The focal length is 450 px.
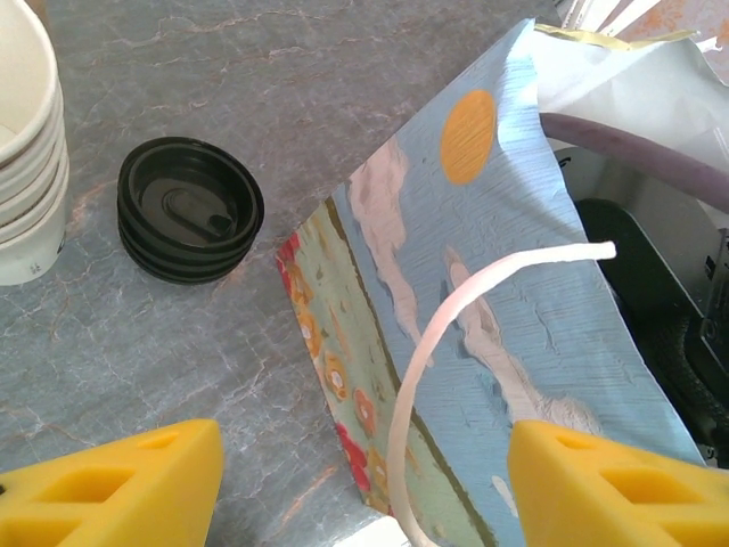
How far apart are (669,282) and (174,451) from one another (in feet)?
0.443

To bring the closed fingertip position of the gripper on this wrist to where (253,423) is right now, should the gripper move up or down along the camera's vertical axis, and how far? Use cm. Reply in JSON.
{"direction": "down", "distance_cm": 7.3}

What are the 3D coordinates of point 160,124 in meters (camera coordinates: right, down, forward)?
(-0.154, -0.116, 0.345)

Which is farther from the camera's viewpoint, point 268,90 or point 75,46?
point 268,90

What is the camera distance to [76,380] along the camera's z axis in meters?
0.281

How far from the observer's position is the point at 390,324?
227 millimetres

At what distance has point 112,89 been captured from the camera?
0.335 metres

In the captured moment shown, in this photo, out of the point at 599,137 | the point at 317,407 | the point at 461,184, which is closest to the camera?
the point at 599,137

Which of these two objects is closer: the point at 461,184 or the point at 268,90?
the point at 461,184

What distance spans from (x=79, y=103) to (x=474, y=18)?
0.463m

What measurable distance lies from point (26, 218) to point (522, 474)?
20.3 centimetres

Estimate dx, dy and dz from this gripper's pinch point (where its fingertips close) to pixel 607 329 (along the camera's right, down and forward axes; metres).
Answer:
(0.070, -0.019, 0.034)

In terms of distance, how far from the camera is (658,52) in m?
0.173

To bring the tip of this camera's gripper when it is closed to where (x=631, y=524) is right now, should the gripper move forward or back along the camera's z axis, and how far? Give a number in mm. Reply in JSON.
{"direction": "back", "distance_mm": 38}

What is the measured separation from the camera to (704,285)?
13.5 centimetres

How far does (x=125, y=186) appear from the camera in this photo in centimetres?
26.2

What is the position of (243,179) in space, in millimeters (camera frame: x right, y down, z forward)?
(-80, -66, 310)

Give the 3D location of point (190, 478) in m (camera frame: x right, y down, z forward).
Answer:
(-0.030, 0.036, 0.079)

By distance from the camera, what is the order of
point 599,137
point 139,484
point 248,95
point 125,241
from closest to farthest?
point 139,484
point 599,137
point 125,241
point 248,95

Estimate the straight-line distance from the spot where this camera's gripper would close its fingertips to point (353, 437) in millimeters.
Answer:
244

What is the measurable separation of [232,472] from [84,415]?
0.102 m

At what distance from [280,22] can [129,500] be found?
0.451 m

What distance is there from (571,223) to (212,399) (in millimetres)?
270

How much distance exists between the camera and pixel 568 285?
0.133m

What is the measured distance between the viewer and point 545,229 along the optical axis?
5.19 inches

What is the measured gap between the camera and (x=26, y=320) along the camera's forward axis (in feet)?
0.908

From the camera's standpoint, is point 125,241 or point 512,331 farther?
point 125,241
